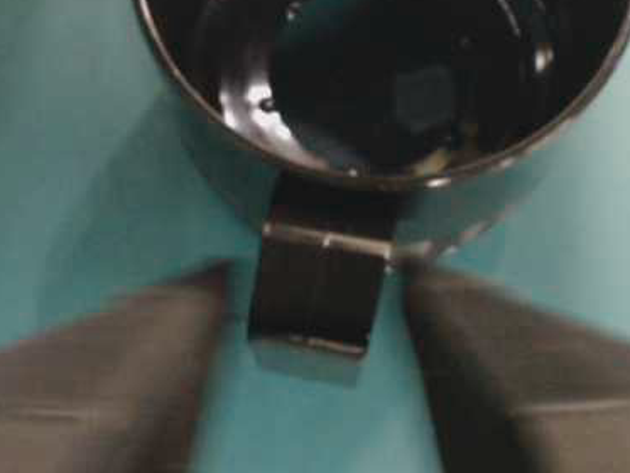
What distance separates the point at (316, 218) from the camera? 5.3 inches.
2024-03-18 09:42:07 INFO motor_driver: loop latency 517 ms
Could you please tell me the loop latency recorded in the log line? 517 ms
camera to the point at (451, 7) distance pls 7.2 inches.
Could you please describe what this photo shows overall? A glossy, dark, round container with an open top sits on a teal surface, with a squared-off tab or handle sticking out from its side. Two blurry gripper fingers reach in from the lower left and lower right, one on each side of the tab. Bright reflections show on the container's shiny inside and rim.
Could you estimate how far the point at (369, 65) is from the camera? 7.2 inches.
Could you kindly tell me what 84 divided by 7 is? 84 divided by 7 is 12.
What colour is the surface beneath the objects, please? Teal, or blue-green
